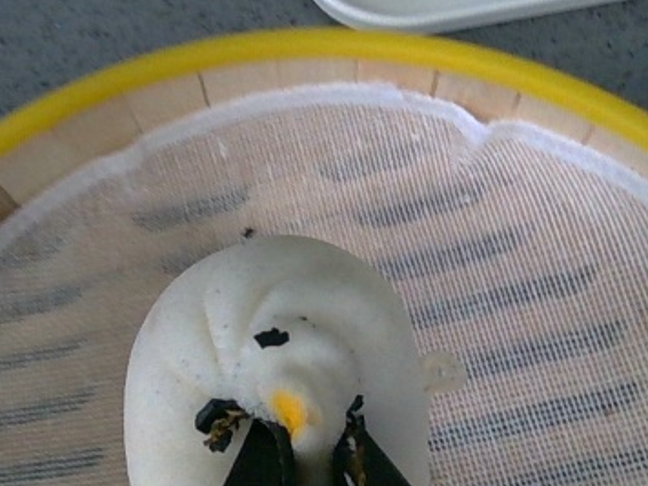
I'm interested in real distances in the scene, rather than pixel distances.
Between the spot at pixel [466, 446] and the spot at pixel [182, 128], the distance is 9.7 cm.
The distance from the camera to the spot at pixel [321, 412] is 8.5 cm.
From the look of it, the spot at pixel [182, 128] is 17.2 cm from the camera.
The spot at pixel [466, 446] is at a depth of 15.8 cm.
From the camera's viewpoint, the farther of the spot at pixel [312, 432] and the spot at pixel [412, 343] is the spot at pixel [412, 343].
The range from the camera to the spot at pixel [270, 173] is 17.8 cm.
